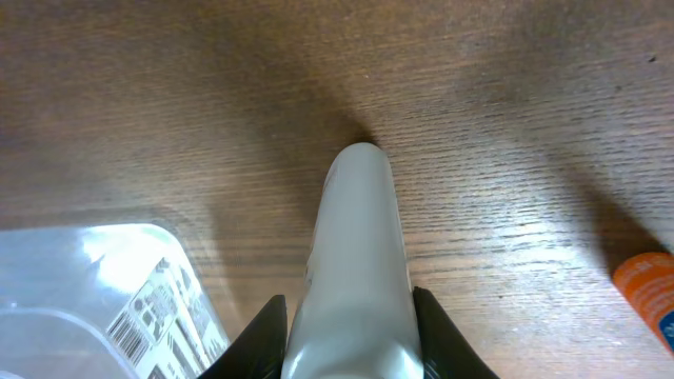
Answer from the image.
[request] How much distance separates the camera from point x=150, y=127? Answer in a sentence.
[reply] Point x=150, y=127 sits 15.8cm from the camera.
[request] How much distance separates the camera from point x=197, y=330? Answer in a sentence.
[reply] Point x=197, y=330 sits 18.4cm from the camera.
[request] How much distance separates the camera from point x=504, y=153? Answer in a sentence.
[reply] Point x=504, y=153 sits 14.4cm from the camera.
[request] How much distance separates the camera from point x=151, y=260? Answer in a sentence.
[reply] Point x=151, y=260 sits 16.3cm from the camera.
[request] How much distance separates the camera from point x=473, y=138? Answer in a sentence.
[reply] Point x=473, y=138 sits 14.2cm from the camera.
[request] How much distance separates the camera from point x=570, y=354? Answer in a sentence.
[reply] Point x=570, y=354 sits 19.7cm from the camera.
